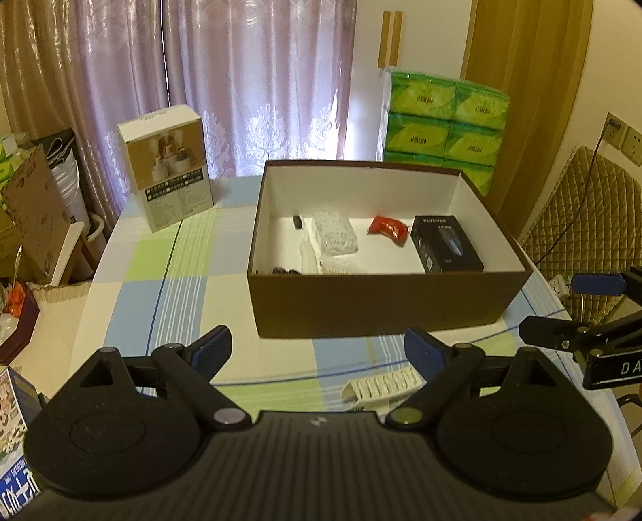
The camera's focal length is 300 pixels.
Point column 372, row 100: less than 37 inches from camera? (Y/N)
N.
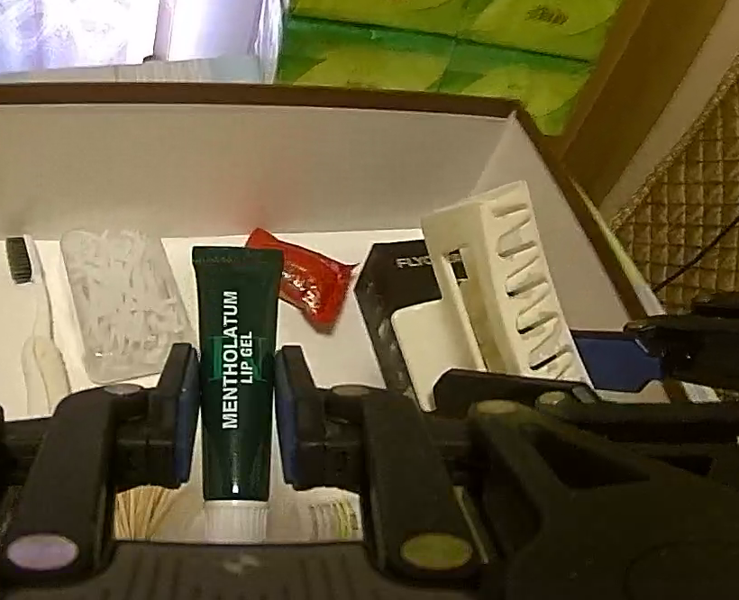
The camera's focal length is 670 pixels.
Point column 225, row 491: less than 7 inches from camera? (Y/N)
Y.
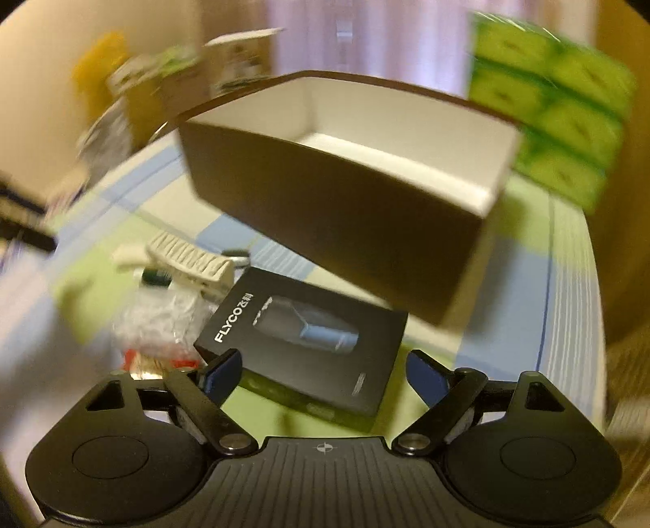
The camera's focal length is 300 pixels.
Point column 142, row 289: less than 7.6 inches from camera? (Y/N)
N.
